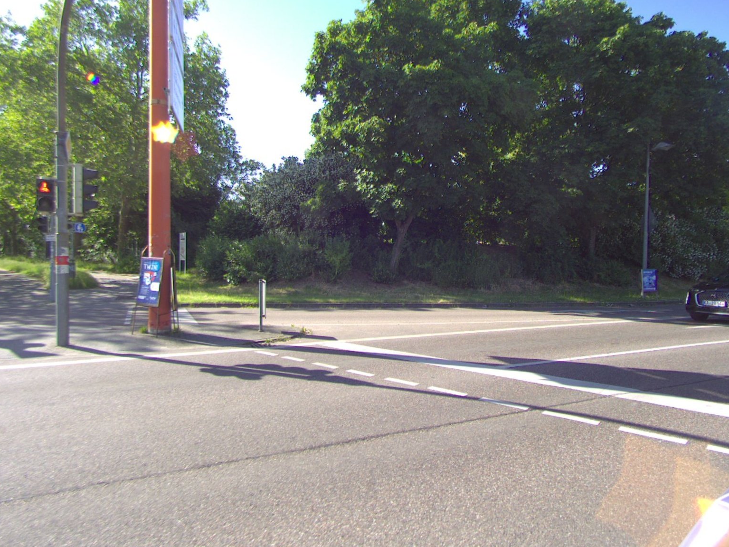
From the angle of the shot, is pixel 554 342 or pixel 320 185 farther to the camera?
pixel 320 185

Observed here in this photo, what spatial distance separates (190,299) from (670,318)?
14.3 metres

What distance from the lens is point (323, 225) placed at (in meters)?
21.4

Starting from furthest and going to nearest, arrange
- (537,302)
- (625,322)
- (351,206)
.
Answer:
(351,206)
(537,302)
(625,322)

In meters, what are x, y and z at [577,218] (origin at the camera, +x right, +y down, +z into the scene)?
(9.45, -2.35, 21.14)

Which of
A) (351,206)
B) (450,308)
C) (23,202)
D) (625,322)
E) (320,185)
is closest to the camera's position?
(625,322)

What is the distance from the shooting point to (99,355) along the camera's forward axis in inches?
293

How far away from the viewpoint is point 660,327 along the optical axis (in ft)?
36.0

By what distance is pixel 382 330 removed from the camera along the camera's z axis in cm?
1020

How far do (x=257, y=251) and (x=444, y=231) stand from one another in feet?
27.5

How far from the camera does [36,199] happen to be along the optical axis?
7.80 metres

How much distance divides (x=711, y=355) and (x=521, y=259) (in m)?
14.3

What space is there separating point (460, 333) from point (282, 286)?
33.8ft

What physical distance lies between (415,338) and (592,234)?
1709 centimetres

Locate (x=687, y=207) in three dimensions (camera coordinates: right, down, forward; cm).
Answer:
(2014, -397, 2988)

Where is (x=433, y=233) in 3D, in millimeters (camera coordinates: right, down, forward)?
(2990, -1681, 20387)

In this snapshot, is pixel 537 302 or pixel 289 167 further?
pixel 289 167

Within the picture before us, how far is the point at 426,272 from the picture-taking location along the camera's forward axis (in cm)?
1920

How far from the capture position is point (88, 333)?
9138mm

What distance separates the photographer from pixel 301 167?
67.8 ft

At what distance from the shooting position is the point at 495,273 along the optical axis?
791 inches

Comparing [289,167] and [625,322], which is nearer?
[625,322]

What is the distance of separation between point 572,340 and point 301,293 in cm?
1054
